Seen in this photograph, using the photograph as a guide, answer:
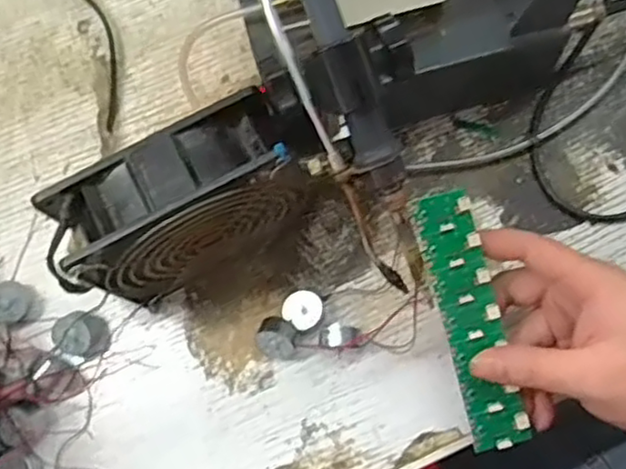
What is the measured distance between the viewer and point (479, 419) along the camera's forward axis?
364 millimetres

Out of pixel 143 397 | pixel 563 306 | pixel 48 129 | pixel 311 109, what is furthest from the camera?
pixel 48 129

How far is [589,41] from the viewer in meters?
0.45

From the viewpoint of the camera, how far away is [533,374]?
33.6cm

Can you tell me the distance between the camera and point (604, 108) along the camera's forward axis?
0.43 meters

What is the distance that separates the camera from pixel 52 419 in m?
0.41

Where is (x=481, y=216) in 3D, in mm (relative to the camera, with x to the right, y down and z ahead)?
(108, -12, 425)

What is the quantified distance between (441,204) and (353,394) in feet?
0.41

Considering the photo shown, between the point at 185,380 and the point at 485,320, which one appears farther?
the point at 185,380

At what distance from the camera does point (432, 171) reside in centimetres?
43.4

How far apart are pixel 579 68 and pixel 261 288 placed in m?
0.26

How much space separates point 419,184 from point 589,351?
15.4 centimetres

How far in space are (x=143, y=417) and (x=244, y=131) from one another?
184 mm

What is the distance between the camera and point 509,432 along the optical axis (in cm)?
36.1

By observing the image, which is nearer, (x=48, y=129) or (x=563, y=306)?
(x=563, y=306)

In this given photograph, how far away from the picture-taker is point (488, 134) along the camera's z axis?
436mm

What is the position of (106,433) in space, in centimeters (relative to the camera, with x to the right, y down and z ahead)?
(-11.8, 11.4, 40.8)

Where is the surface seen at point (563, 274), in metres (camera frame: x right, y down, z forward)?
(0.130, 0.020, 0.345)

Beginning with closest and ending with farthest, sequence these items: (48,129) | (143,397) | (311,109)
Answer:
(311,109), (143,397), (48,129)

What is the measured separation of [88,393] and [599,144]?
349 millimetres

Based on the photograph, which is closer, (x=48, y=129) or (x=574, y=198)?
(x=574, y=198)

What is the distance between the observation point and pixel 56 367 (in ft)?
1.34
